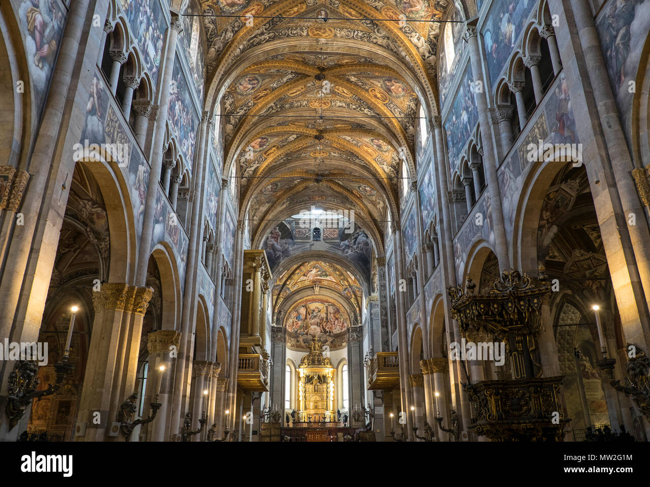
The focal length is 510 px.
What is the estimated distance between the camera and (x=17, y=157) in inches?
285

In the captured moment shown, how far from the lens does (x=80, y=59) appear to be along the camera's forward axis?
8.60 meters

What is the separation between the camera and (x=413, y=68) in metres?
20.2

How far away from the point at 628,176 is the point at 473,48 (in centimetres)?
880

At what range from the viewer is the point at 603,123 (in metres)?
7.99

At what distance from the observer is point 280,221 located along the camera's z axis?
3786 centimetres

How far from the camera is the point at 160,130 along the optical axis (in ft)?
43.9

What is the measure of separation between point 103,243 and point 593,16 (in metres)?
11.6

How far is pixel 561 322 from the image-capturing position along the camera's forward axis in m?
20.1

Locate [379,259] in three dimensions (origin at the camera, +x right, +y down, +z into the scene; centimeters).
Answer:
(358, 103, 3402)

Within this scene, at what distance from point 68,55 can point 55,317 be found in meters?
15.6

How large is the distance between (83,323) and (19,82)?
1641 cm

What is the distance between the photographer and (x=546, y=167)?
10.6 metres

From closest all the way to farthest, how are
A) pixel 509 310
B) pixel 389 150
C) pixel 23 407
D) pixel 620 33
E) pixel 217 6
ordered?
pixel 23 407
pixel 620 33
pixel 509 310
pixel 217 6
pixel 389 150

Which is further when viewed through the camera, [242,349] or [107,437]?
[242,349]

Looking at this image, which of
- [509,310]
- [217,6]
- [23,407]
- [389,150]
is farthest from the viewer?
[389,150]

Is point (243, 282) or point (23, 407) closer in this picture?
point (23, 407)

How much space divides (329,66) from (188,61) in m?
7.88

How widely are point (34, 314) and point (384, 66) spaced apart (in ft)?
59.4

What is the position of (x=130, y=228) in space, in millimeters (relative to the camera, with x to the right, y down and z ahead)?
(-4450, -343, 11766)

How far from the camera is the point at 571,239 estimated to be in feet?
53.9

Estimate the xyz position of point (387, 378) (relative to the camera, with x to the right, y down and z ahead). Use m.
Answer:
(3.42, 7.43, 28.21)

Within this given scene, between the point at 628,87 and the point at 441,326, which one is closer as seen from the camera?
the point at 628,87
